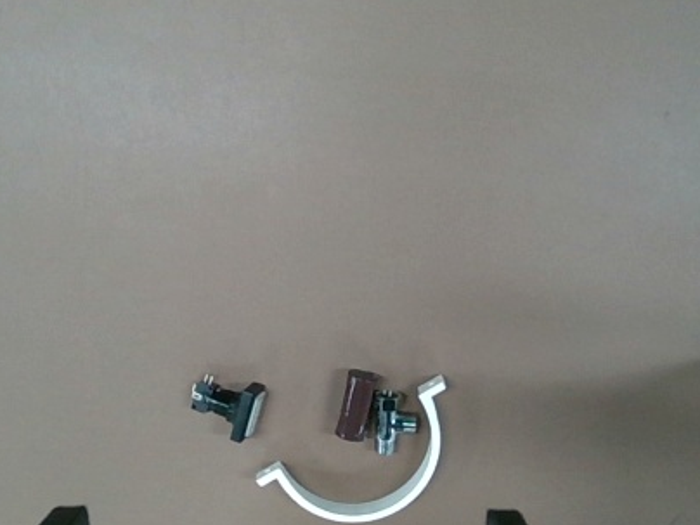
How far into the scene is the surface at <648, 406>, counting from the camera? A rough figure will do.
0.63 m

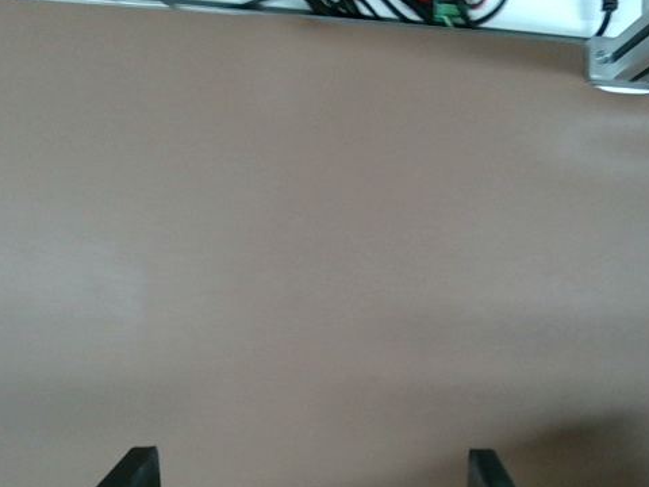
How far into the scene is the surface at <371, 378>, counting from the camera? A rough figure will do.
0.44 m

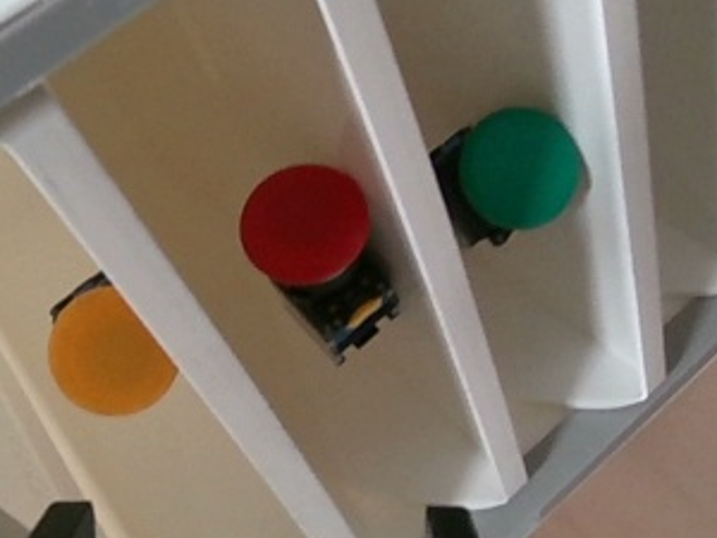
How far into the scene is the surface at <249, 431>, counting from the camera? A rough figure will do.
0.23 m

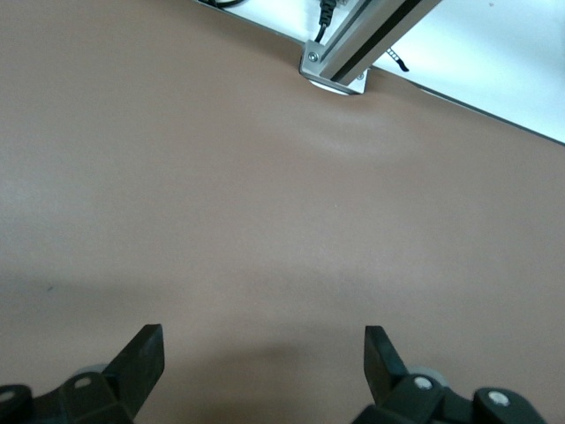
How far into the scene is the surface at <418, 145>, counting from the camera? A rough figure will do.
0.43 m

